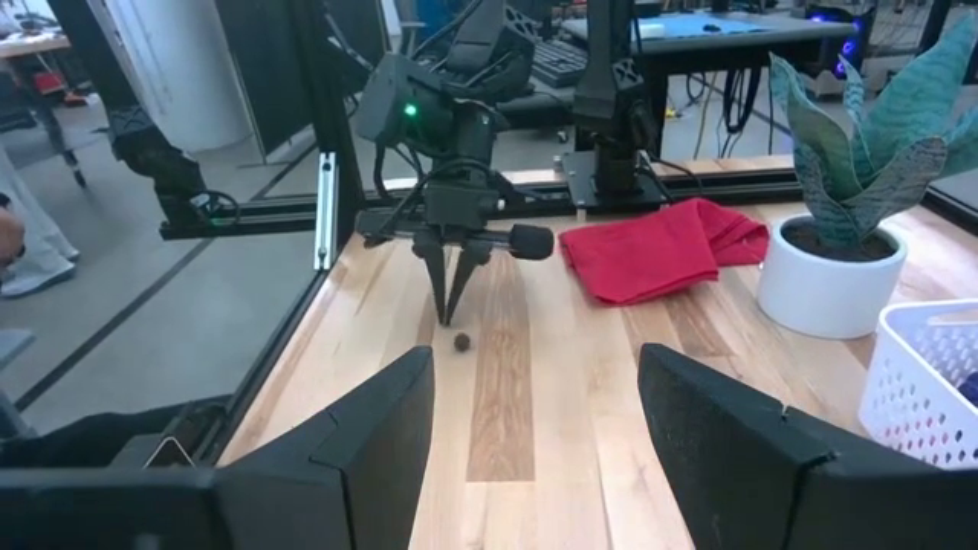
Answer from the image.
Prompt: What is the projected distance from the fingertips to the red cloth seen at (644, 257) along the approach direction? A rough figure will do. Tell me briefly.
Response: Approximately 399 mm.

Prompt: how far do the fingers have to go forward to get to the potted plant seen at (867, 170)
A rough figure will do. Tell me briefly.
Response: About 293 mm.

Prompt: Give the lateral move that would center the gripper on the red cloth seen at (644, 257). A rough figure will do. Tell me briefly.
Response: 150 mm right.

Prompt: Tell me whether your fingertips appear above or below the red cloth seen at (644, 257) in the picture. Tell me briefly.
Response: The fingertips appear below the red cloth seen at (644, 257) in the picture.

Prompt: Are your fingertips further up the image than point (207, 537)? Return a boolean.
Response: True.

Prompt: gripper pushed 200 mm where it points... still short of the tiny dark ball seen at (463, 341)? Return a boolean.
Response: True

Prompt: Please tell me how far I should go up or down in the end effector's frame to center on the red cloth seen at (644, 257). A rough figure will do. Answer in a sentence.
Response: It's 107 mm down in the gripper's frame.

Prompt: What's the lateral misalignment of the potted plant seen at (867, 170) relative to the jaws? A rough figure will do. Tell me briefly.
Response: Probably 283 mm right.

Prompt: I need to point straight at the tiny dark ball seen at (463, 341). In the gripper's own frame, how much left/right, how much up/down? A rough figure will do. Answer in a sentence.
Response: Shift 36 mm left and 159 mm down.

